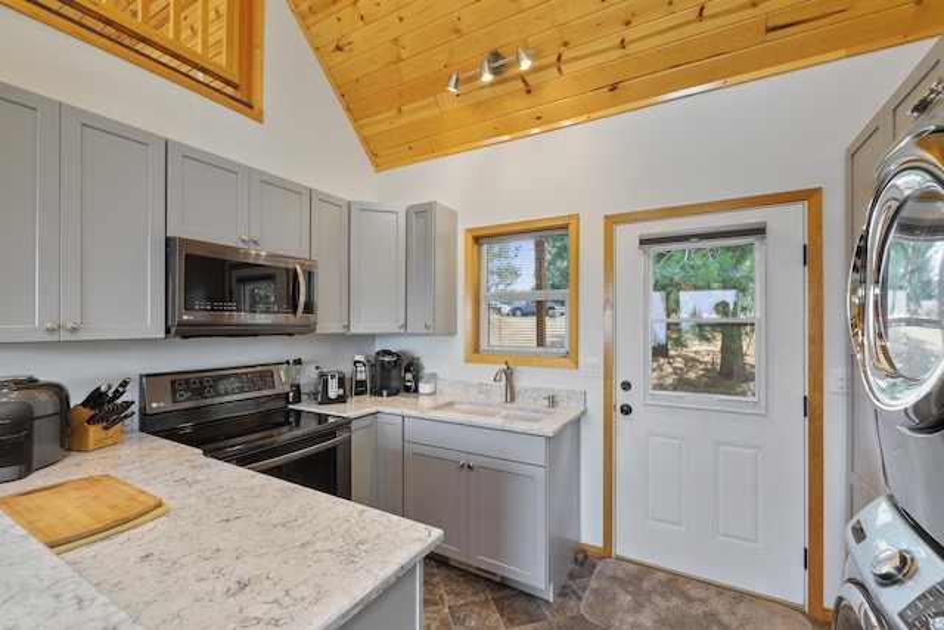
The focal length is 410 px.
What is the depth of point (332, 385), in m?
2.64
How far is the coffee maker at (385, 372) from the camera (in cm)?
297.9
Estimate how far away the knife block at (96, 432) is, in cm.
161.9
